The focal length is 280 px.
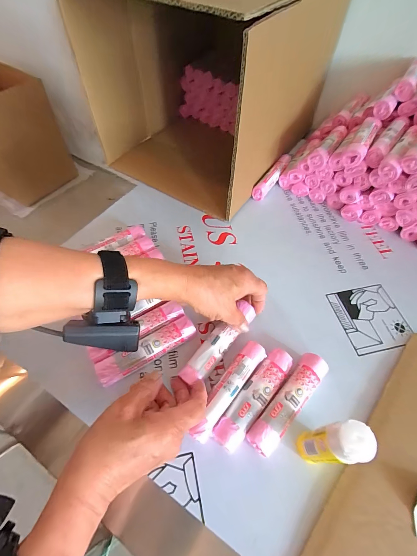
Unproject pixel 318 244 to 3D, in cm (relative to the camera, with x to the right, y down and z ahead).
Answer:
(18.2, -5.6, 45.9)

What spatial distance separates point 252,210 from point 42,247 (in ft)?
1.197

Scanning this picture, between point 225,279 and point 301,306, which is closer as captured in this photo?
point 225,279

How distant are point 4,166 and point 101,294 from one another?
105.0cm

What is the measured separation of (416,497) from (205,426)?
0.213 m

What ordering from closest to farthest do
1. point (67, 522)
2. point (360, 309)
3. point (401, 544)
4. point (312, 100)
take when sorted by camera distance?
point (67, 522) → point (401, 544) → point (360, 309) → point (312, 100)

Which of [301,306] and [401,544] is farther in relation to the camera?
[301,306]

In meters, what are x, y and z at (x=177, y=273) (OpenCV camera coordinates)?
(-0.030, -0.004, 0.263)

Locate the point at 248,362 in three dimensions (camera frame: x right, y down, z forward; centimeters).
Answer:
(4.5, 9.6, 31.5)

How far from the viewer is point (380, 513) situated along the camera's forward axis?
26.2 centimetres

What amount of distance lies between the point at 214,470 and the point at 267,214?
390 mm

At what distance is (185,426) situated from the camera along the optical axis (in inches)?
9.37

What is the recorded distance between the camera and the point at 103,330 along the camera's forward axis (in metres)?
0.264

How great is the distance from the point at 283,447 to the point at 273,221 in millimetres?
338

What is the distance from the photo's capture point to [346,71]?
538 mm

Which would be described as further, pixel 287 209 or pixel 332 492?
pixel 287 209

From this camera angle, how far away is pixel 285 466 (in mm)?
284

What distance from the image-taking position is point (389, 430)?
0.303 m

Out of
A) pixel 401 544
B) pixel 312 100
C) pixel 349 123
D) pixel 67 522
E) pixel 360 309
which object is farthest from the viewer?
pixel 312 100

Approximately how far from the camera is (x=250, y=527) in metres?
0.257

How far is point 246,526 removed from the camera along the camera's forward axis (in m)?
0.258

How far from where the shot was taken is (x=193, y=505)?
266 millimetres

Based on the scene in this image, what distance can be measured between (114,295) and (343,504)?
29.4 centimetres
